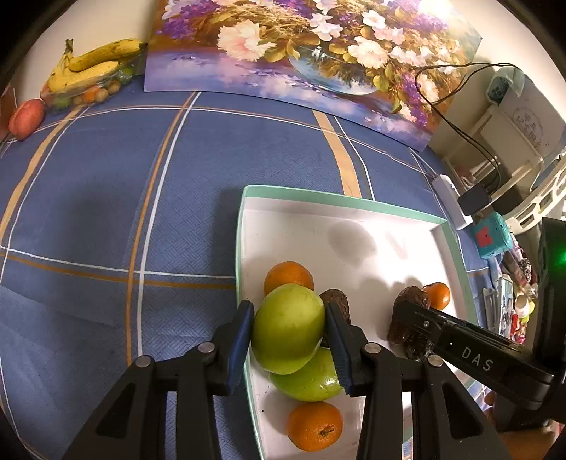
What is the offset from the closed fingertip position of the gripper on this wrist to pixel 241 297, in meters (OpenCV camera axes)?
(-0.030, -0.002, 0.011)

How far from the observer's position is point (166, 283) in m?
0.139

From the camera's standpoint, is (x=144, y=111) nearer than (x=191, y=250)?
No

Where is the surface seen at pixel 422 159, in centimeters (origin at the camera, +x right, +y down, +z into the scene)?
(31.7, -20.8, 39.9)

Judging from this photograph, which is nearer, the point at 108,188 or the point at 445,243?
the point at 108,188

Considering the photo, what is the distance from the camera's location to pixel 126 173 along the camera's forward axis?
0.525ft

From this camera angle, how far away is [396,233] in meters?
0.239

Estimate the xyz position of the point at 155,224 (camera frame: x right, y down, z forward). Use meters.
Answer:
(-0.106, -0.020, 0.153)

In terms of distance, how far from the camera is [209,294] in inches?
5.79

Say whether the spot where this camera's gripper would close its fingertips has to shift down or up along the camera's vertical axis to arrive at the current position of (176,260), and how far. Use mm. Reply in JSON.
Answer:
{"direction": "up", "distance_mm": 26}

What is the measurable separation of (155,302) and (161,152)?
151mm

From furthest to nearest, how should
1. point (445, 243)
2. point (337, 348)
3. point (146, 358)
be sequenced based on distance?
point (445, 243) → point (337, 348) → point (146, 358)

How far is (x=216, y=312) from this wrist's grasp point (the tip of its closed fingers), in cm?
5.2

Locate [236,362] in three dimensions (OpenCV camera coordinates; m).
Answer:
(-0.020, 0.045, 0.077)

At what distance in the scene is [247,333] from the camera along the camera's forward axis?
10.1 centimetres

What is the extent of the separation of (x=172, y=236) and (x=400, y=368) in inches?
6.71

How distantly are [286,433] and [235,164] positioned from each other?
241 mm

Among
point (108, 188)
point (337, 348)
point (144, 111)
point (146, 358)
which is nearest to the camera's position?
point (146, 358)

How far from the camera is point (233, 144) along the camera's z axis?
214 mm

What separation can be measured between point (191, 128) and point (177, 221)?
12.7 centimetres

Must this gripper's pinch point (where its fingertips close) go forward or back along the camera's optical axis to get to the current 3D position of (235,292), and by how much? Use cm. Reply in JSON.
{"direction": "forward", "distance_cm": 2.4}

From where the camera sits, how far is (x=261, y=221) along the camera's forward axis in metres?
0.184

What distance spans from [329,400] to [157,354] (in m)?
0.130

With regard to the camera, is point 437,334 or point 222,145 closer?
point 437,334

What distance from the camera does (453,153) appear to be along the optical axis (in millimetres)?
473

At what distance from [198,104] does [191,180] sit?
151 mm

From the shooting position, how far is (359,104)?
12.35 inches
